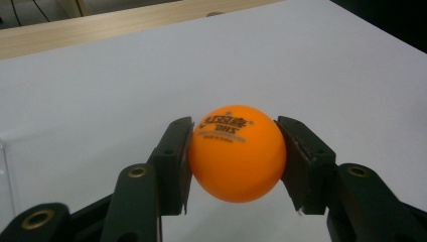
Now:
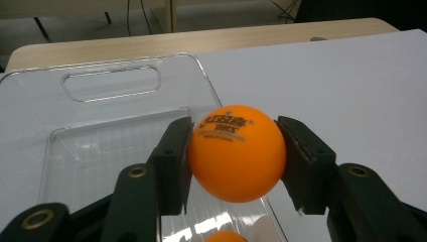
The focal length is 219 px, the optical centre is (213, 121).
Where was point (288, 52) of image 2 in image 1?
[170, 35]
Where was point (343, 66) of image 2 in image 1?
[237, 42]
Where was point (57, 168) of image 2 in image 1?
out of view
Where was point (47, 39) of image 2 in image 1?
out of view
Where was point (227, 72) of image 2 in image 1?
[79, 73]
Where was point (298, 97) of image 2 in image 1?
[177, 91]
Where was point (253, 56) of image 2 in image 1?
[121, 47]
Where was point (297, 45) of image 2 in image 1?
[183, 25]
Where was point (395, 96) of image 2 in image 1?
[292, 70]
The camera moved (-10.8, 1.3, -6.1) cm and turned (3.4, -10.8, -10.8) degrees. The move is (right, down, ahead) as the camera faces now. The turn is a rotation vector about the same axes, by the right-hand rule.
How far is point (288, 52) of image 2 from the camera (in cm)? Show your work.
Match in image 1: (170, 35)
Lens distortion: small
Corrected for the turn = (170, 35) rotated by (-3.4, 10.8, 10.8) degrees = (227, 48)
Disparity in x = 227 - 288 = -61 px
Pixels from centre = 227 - 213 = 14 px
Depth = (focal length * move right - pixels from centre * move ahead) / disparity = (219 * (-10.8) - 14 * (-6.1)) / (-61) = (-2365.2 - (-85.4)) / (-61) = -2279.8 / (-61) = 37.4 cm
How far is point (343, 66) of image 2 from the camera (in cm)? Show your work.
Match in image 1: (237, 42)
Lens distortion: small
Corrected for the turn = (237, 42) rotated by (-3.4, 10.8, 10.8) degrees = (293, 63)
Disparity in x = 293 - 343 = -50 px
Pixels from centre = 293 - 213 = 80 px
Depth = (focal length * move right - pixels from centre * move ahead) / disparity = (219 * (-10.8) - 80 * (-6.1)) / (-50) = (-2365.2 - (-488)) / (-50) = -1877.2 / (-50) = 37.5 cm
